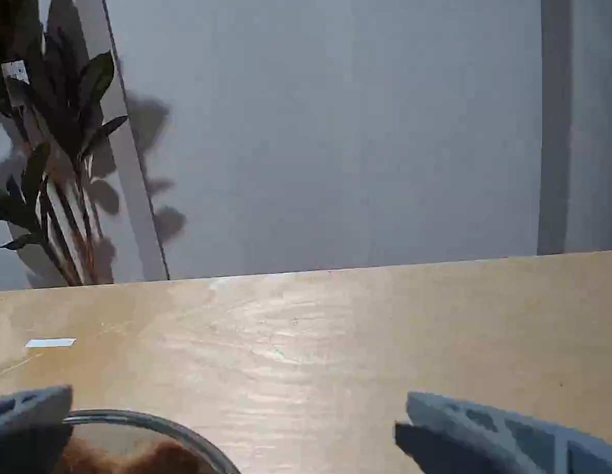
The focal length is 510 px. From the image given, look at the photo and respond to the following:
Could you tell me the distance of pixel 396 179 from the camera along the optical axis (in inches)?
60.77

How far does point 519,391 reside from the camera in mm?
271

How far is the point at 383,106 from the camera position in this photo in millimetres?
1467

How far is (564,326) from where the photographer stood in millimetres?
320

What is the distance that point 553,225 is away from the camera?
174.2 centimetres

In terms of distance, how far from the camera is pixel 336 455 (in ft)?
0.801

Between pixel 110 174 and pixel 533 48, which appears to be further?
pixel 110 174

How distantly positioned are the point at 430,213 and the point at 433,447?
4.989 ft

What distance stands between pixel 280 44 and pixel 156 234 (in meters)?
0.831

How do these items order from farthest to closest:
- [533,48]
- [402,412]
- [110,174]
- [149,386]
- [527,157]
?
[110,174], [527,157], [533,48], [149,386], [402,412]

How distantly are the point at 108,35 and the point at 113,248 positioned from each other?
728mm

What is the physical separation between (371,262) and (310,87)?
1.968 ft

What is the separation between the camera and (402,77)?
1.434 meters

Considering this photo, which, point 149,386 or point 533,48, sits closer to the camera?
point 149,386

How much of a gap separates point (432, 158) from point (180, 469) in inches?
55.52

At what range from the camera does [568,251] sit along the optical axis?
69.75 inches

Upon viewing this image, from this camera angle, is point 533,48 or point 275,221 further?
point 275,221

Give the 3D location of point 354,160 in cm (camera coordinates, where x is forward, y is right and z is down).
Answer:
(170.7, 16.9, -25.5)

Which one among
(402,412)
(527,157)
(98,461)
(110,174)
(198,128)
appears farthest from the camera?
(198,128)

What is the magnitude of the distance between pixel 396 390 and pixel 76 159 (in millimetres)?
1500

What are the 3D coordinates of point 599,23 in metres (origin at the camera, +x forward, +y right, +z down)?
(1.501, 0.899, -0.647)

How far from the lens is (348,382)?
29.5 centimetres

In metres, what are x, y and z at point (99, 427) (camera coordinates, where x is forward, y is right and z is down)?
(0.221, -0.096, 0.091)
